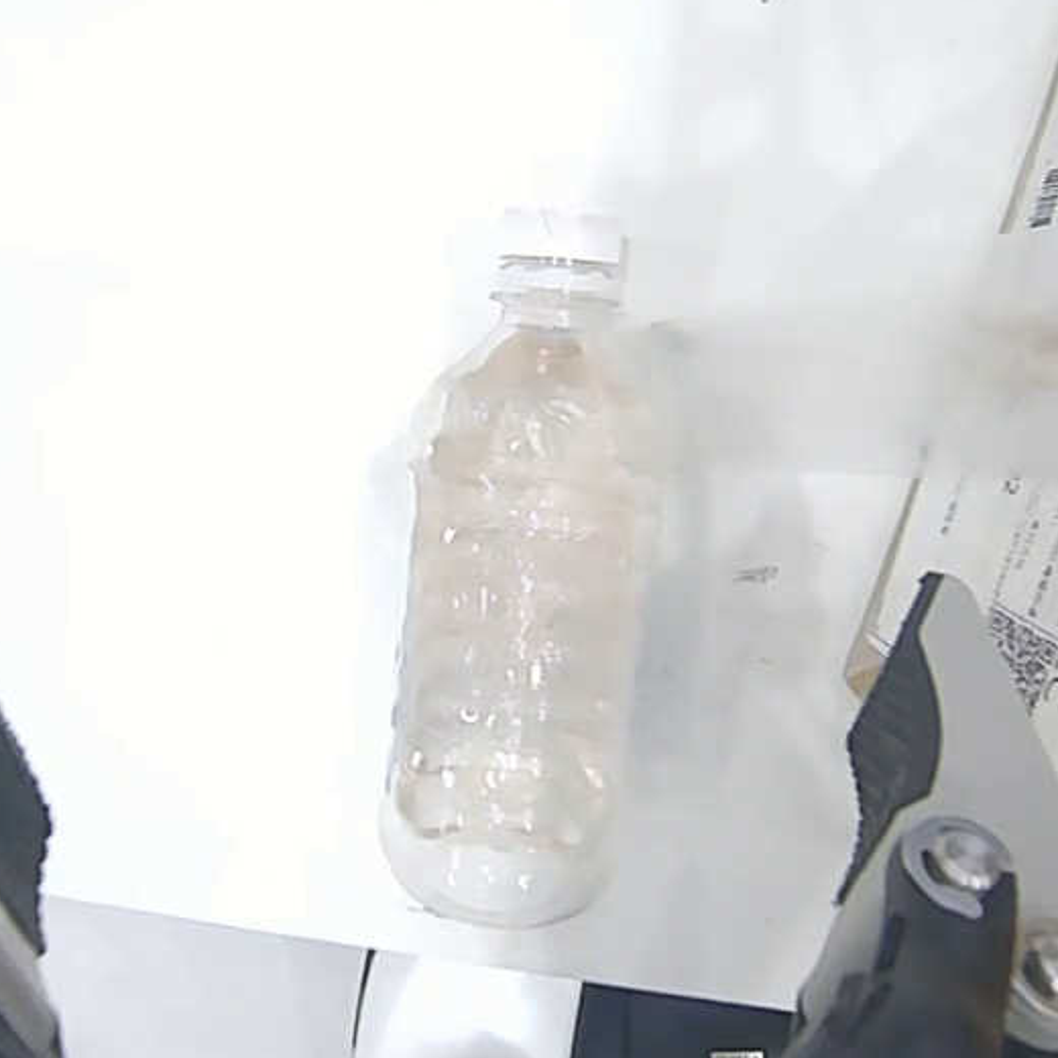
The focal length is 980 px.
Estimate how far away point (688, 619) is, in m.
0.29
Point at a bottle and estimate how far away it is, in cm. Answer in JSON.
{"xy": [532, 546], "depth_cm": 22.8}
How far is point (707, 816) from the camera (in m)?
0.31
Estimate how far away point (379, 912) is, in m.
0.32
